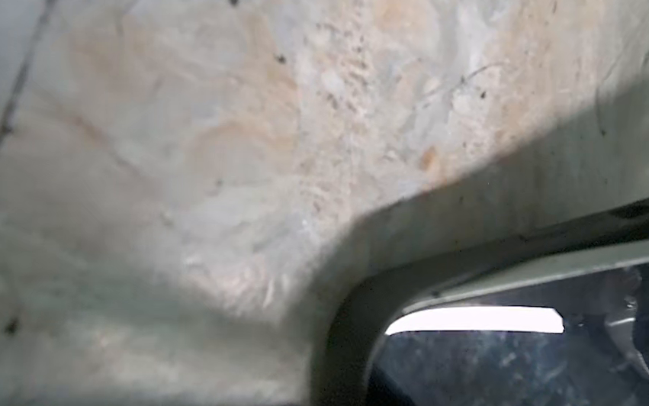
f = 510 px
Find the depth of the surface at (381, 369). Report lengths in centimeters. approx. 9.1 centimeters
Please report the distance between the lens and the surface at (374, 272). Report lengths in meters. approx. 0.101 meters
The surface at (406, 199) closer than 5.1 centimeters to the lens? no
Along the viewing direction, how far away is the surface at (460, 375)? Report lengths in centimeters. approx. 10.0 centimeters
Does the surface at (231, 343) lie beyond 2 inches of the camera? yes
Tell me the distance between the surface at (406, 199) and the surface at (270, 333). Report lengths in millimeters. approx. 36 millimeters
